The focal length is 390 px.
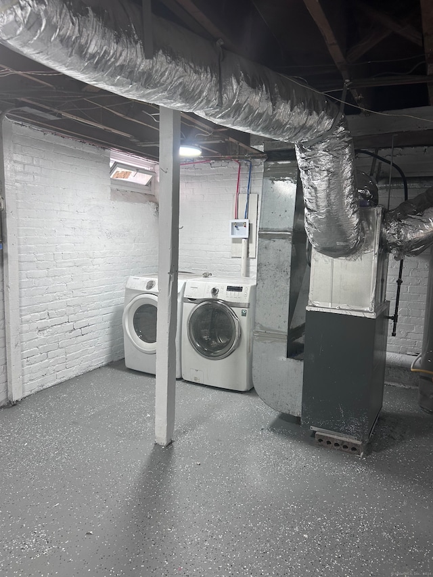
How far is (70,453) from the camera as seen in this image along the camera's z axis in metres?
2.55

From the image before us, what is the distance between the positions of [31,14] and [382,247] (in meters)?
2.33

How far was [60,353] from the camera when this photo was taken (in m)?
3.65

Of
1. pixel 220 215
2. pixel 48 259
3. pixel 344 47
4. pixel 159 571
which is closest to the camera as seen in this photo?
pixel 159 571

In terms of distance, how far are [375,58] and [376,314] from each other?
5.24ft

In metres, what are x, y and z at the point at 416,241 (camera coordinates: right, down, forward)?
(1.29, -0.31, 2.54)

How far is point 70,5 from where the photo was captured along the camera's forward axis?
1.00 metres

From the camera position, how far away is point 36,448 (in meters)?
2.59

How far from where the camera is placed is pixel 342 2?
1.92 metres

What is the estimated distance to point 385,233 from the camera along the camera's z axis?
102 inches

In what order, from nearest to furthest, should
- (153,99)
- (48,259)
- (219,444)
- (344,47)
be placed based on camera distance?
(153,99) → (344,47) → (219,444) → (48,259)

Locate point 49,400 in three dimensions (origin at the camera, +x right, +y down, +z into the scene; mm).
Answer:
(-1414, 942, 3316)

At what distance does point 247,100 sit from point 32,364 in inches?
112

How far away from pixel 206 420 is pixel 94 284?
6.01 feet

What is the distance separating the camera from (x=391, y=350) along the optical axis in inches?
151

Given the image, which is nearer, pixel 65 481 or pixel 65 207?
pixel 65 481

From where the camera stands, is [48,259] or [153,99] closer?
[153,99]

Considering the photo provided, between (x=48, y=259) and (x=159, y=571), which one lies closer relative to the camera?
(x=159, y=571)

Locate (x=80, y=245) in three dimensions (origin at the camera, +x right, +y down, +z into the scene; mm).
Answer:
(-1315, -413, 3809)

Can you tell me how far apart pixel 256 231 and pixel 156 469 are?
9.01ft

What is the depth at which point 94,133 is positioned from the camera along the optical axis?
3.48 metres

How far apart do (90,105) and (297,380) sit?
8.27 feet

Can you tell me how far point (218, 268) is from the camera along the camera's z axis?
15.3 ft
